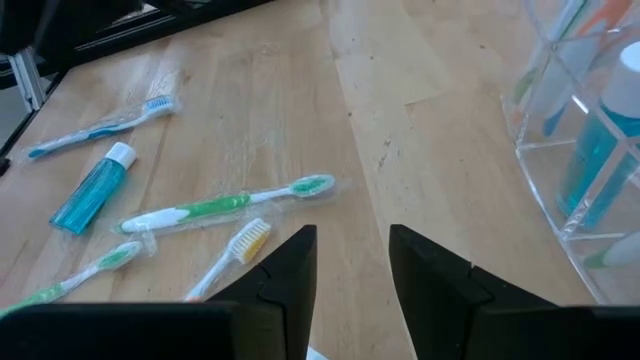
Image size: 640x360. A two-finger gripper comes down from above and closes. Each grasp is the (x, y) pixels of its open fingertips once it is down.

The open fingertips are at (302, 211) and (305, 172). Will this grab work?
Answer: Yes

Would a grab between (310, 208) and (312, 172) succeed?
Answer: Yes

